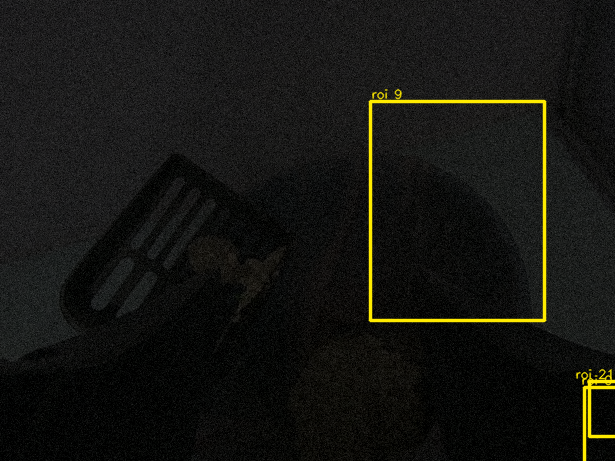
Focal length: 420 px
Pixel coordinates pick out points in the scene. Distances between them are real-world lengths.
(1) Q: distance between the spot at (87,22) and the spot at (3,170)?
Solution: 33.3 cm
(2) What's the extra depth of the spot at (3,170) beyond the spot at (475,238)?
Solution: 45.0 cm
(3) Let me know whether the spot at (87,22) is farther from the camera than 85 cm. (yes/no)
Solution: no
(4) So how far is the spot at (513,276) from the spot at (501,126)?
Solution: 52.8 cm
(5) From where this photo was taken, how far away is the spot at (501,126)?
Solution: 67.0 cm
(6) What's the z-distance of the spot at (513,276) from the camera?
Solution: 22.5 cm
